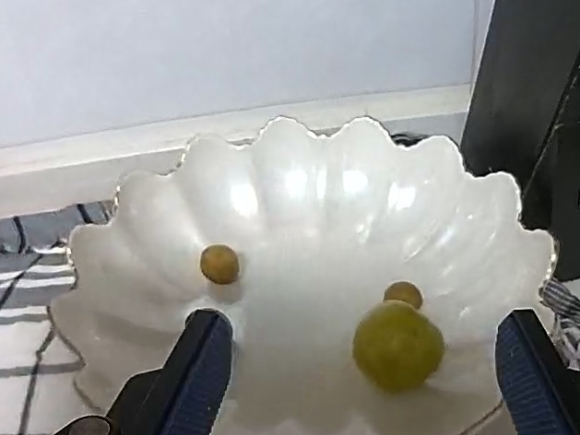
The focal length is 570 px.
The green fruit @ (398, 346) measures 4.6 cm across.
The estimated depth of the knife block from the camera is 32.8 cm.
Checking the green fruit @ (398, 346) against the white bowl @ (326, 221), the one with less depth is the green fruit.
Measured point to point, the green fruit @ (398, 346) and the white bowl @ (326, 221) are 15.0 cm apart.
